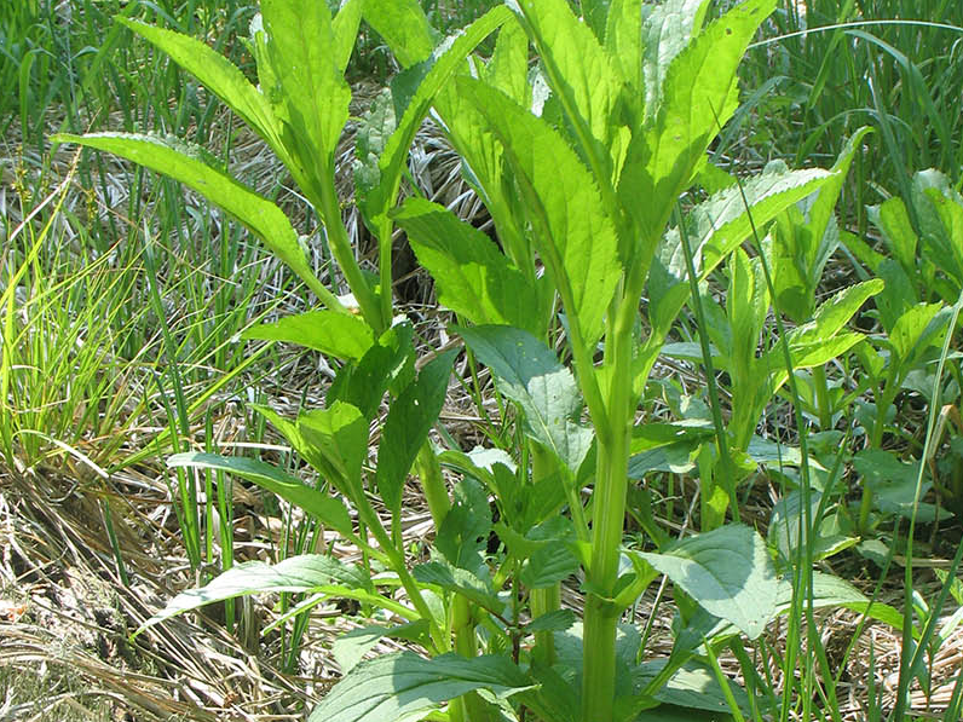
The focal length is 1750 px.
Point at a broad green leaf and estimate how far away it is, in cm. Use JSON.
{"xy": [558, 209], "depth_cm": 73.4}
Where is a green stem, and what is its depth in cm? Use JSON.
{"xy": [605, 579], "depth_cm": 79.2}
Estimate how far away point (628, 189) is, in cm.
74.5
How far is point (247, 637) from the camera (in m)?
1.047
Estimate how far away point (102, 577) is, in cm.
107.8
